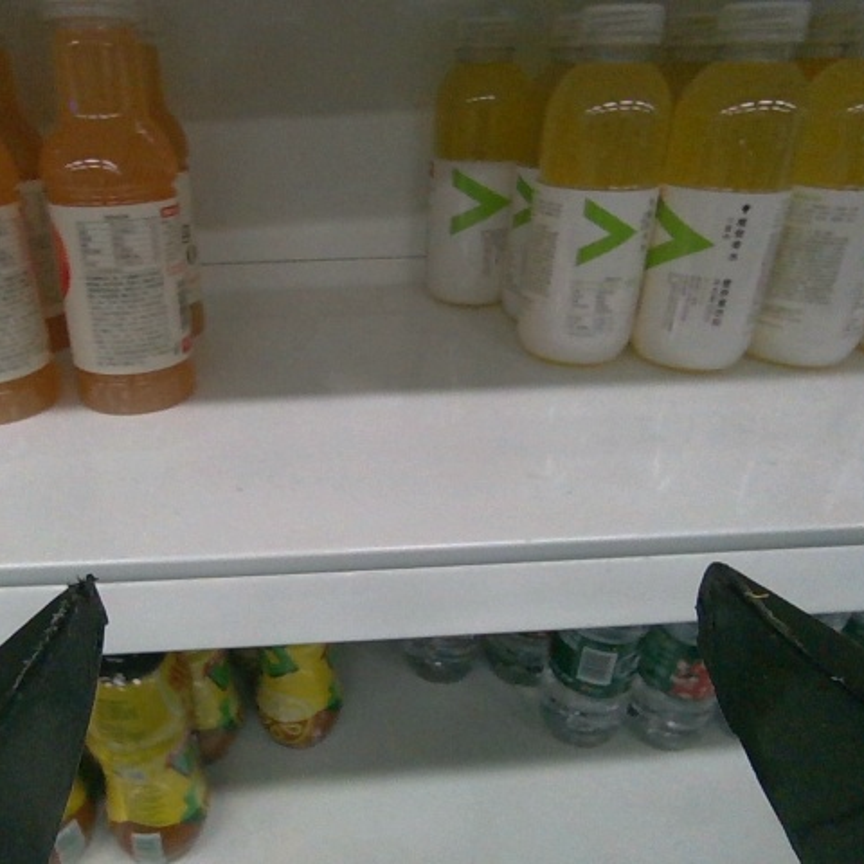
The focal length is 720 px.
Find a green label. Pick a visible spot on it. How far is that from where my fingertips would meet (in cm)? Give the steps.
Where the fingertips would meet: pixel (394, 614), depth ≈ 10.0 cm
Green label: pixel (593, 666), depth ≈ 49.6 cm
Forward = object depth − fingertip depth = 49.6 − 10.0 = 39.6 cm
Right of the fingertips ≈ 17.2 cm
Down from the fingertips ≈ 12.6 cm
Straight-line distance = √(forward² + right² + down²) = √(39.6² + 17.2² + 12.6²) = 45.0 cm
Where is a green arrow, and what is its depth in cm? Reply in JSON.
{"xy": [684, 242], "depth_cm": 37.6}
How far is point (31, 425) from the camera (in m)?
0.360
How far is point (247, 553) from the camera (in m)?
0.269
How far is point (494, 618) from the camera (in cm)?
27.6
